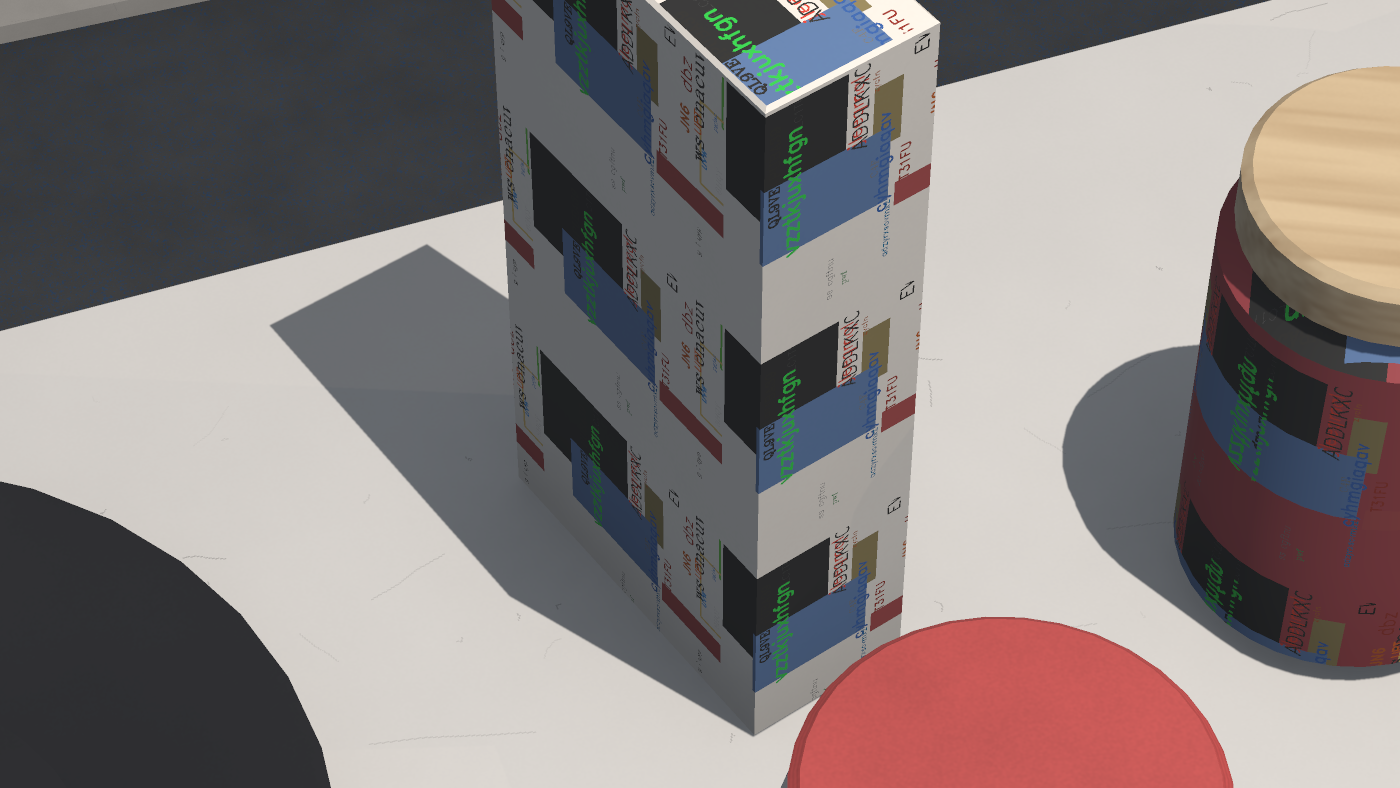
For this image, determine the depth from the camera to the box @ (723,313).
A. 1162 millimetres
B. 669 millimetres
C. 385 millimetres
B
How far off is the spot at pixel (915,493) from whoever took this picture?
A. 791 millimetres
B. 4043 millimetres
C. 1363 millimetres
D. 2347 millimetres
A
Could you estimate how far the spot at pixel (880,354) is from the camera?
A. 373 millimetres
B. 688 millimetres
B
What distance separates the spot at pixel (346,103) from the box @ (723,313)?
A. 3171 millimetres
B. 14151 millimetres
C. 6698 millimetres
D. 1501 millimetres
D
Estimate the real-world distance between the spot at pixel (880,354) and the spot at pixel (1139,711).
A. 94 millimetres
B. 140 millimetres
A
